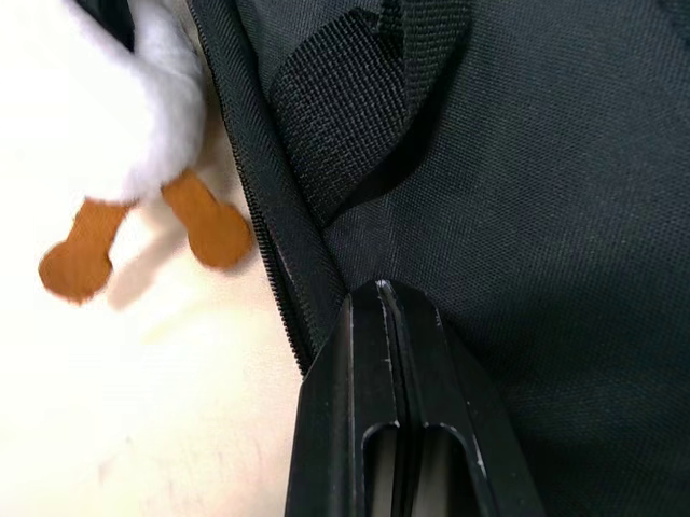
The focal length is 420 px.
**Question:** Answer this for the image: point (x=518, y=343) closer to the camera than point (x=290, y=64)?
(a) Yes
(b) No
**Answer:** (a)

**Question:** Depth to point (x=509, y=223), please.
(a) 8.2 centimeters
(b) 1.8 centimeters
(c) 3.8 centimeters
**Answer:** (a)

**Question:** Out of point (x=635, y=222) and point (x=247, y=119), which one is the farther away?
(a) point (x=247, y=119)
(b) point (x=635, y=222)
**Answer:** (a)

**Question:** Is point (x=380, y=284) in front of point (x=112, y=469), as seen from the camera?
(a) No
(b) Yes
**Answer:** (b)

